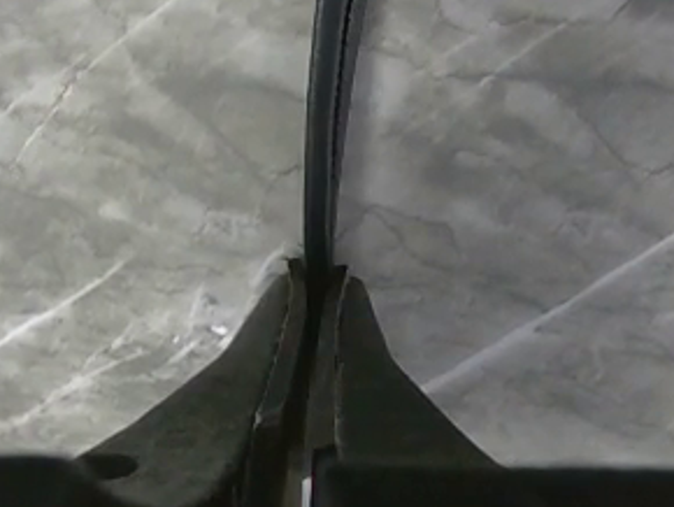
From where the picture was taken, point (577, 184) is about 0.139 m away.
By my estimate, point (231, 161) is 0.139 m from the camera.
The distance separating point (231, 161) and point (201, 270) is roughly 0.021 m.
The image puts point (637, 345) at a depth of 0.156 m.
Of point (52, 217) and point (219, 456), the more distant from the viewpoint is point (52, 217).
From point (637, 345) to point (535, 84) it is 0.053 m.
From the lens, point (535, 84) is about 0.130 m away.
